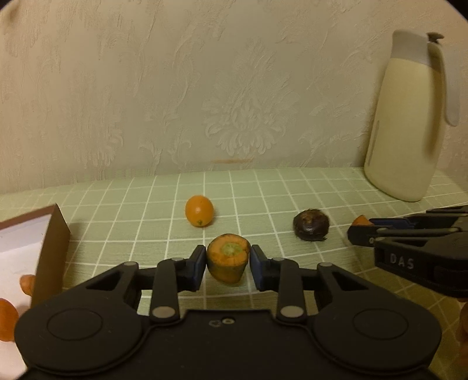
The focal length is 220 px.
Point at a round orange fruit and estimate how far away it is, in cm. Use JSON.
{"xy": [199, 207], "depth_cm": 22.5}
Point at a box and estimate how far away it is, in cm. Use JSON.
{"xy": [44, 236], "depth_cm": 15.0}
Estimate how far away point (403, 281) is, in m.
0.155
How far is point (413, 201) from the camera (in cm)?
26.3
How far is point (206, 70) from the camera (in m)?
0.274
